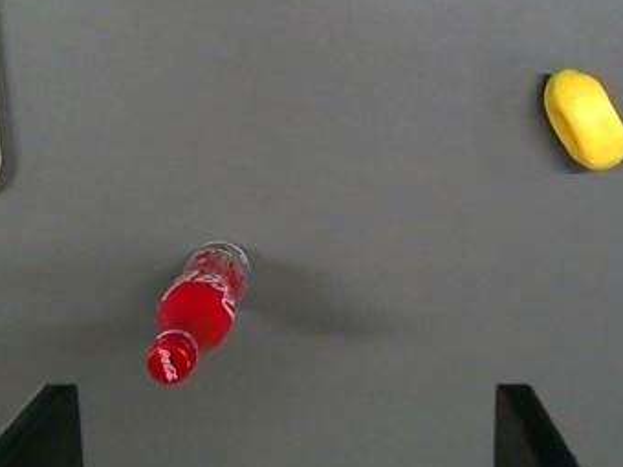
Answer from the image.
point (x=427, y=290) distance to camera - 62 cm
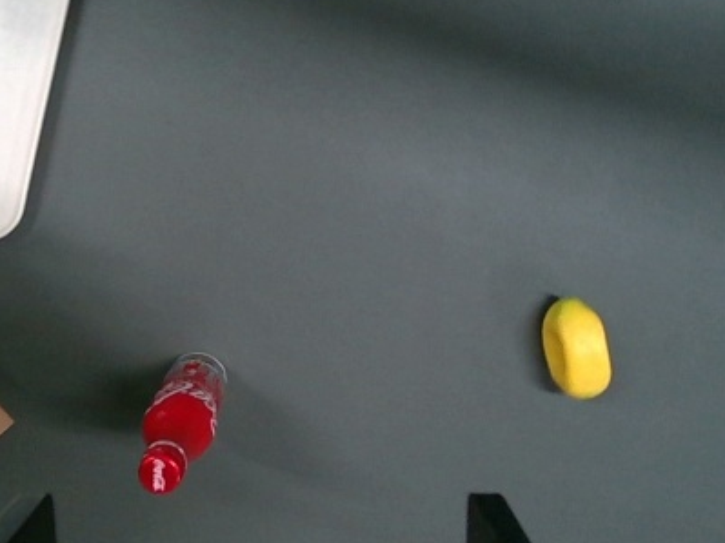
point (x=442, y=271) distance to camera - 62 cm
